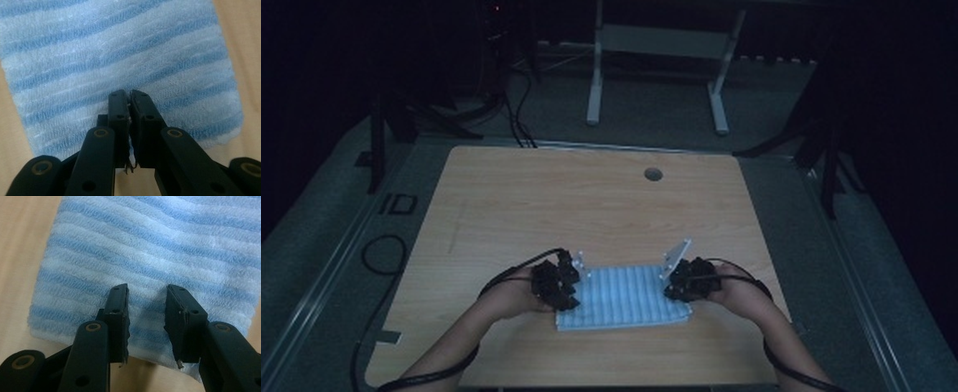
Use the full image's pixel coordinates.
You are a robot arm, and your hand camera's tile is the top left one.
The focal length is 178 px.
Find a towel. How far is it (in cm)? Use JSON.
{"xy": [108, 45], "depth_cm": 12.1}
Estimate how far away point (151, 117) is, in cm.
7.9
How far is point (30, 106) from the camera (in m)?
0.117
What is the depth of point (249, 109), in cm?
12.5
